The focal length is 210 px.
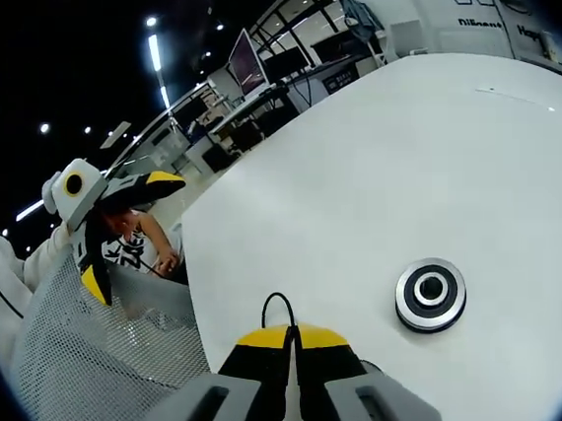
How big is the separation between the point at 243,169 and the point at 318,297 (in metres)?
0.379

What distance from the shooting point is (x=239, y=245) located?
0.250m

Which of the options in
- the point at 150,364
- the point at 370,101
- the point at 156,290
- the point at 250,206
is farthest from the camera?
the point at 370,101

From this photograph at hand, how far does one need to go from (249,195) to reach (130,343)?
0.895ft

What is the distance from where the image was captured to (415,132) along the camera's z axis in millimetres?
219

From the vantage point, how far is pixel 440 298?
0.246 ft

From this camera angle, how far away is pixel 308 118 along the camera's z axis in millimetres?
505

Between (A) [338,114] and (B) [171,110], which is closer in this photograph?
(A) [338,114]

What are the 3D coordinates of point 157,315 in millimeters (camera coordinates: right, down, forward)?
(-143, 118, 186)

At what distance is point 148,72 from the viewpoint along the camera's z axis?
8.862ft

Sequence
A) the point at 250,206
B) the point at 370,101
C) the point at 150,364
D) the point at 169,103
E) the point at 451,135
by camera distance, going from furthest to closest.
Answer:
the point at 169,103 → the point at 370,101 → the point at 250,206 → the point at 451,135 → the point at 150,364

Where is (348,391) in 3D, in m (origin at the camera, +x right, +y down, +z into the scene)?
(0.020, 0.053, 0.041)

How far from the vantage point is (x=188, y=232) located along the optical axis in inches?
15.09

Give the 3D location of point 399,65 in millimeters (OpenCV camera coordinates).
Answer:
(451, -575, 563)

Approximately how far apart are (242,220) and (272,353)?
0.763 feet

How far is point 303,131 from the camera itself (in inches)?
17.42

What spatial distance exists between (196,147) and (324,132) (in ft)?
11.635

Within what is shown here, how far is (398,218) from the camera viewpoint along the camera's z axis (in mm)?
151

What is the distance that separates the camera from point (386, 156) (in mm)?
218

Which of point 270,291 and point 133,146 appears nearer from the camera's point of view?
point 270,291

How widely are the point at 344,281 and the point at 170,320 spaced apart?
0.646ft

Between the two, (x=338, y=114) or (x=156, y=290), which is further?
(x=338, y=114)

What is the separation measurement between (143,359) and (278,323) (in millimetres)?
143
